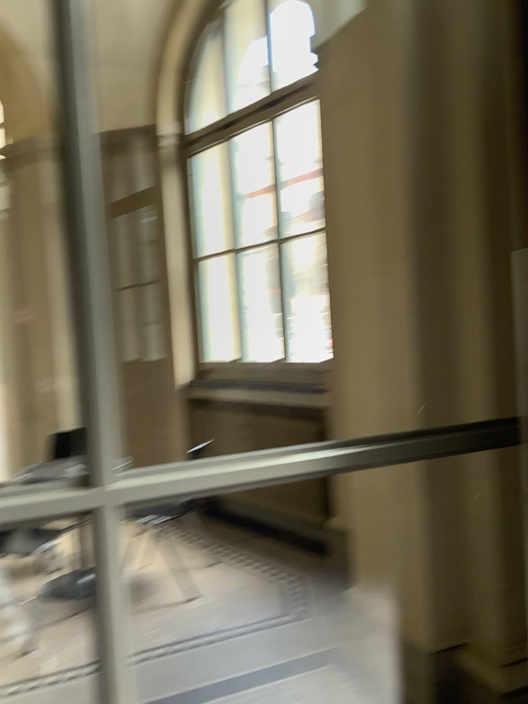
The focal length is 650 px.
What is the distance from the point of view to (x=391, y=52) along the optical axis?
2.51 metres

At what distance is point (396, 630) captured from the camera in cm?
263

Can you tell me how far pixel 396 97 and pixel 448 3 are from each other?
369mm

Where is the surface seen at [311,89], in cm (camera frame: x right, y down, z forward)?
(30, -165, 407)

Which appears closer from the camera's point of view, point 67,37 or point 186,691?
point 67,37

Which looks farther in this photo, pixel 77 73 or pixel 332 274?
pixel 332 274

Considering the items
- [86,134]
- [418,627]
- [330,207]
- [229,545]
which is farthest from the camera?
[229,545]

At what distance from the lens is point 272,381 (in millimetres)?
4703

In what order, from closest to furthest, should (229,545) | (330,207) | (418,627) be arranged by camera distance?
(418,627), (330,207), (229,545)

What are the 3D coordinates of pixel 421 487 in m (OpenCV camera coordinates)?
(0.62, 0.54, 2.57)

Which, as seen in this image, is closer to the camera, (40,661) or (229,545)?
(40,661)

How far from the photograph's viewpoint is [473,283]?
241cm

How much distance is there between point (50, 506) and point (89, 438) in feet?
0.53

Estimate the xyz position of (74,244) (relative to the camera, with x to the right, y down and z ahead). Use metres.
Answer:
(-0.40, -0.23, 1.36)

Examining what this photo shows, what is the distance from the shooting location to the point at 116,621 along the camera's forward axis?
1.37m

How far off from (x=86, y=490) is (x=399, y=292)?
1566mm

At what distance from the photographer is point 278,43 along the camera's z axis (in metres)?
4.24

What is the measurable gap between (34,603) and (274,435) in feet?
6.30

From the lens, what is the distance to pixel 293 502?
452 cm

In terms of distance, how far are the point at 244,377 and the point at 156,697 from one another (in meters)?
2.68

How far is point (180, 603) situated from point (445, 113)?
2707mm

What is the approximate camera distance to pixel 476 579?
8.00 feet

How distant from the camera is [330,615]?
3.24m
